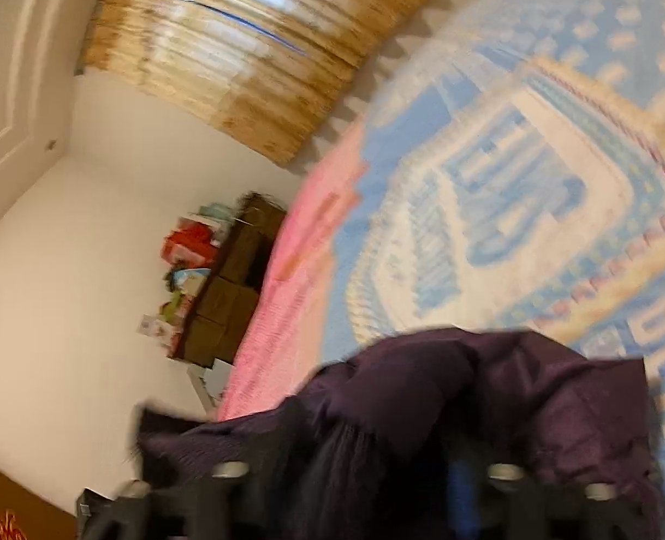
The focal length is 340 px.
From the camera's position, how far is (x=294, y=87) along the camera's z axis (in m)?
1.74

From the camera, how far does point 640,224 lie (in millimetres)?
116

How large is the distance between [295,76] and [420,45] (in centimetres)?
71.1

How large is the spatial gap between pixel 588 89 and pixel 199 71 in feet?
7.01

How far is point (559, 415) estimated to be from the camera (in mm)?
93

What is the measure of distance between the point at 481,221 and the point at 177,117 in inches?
92.07

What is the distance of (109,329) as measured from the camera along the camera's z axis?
5.658 ft

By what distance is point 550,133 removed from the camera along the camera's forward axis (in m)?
0.21

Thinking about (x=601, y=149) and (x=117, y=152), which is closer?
(x=601, y=149)

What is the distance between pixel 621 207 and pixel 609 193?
1.4 cm

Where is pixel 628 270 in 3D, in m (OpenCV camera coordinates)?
(0.142, -0.006, 0.116)

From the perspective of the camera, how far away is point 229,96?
5.923 feet

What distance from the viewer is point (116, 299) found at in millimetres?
1853

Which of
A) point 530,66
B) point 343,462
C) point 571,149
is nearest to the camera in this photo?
point 343,462

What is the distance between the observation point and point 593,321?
12.3 centimetres

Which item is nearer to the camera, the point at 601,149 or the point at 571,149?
the point at 601,149

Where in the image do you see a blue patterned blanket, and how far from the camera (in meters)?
(553, 190), 0.183 meters

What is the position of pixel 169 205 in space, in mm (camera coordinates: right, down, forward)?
(-1339, -563, 2496)
